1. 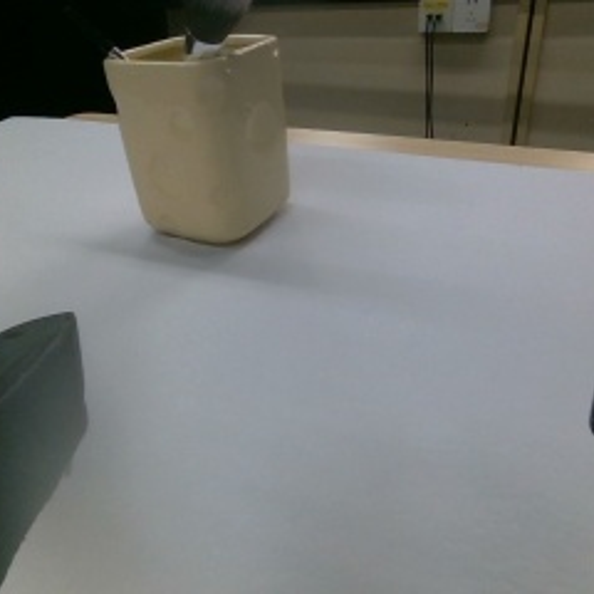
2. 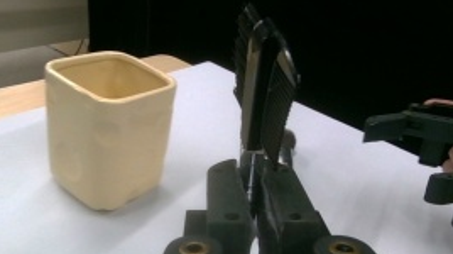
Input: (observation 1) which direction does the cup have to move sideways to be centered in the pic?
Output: right
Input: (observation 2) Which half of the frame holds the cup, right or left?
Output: left
